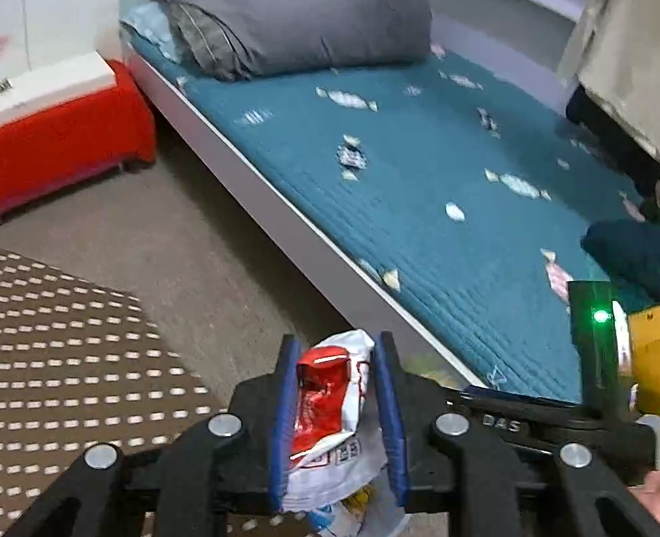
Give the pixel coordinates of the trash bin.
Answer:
(364, 532)

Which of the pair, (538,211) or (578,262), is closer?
(578,262)

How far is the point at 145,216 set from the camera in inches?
47.64

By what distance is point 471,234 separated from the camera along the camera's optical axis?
736 millimetres

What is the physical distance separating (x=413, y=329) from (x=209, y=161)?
671 millimetres

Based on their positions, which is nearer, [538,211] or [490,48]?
[538,211]

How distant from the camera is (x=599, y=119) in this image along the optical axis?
3.235 feet

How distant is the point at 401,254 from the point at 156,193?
3.187ft

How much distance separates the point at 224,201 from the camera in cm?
131.5

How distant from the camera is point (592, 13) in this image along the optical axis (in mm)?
538

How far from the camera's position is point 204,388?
0.632 feet

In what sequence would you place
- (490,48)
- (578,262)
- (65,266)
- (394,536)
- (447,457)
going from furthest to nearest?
(490,48) → (65,266) → (578,262) → (394,536) → (447,457)

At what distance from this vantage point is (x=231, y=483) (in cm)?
6.8

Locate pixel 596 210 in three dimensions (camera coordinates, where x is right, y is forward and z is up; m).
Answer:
(0.695, 0.893, 0.141)

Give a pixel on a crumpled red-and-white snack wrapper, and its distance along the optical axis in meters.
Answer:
(331,422), 0.106 meters

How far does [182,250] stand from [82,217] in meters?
0.398

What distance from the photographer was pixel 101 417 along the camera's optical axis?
0.169 m

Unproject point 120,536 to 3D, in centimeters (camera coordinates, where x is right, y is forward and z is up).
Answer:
(-3.7, 5.3, -4.8)

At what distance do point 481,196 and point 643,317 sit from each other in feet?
1.441
